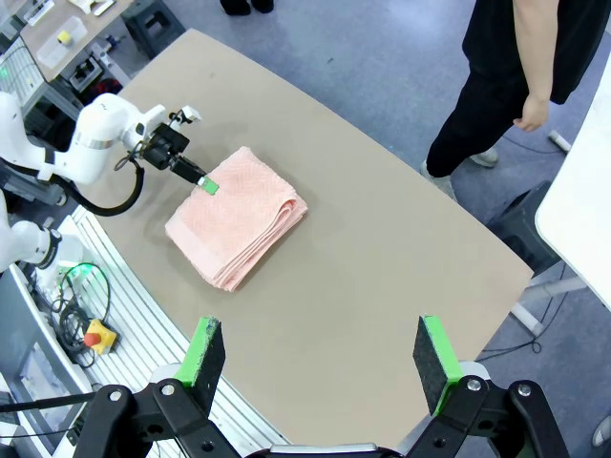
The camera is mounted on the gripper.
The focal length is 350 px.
Looking at the picture, what's the actual width of the towel, in cm? Answer: 25.2 cm.
From where this photo was taken, how far away is the towel, in cm? Answer: 67.9 cm.
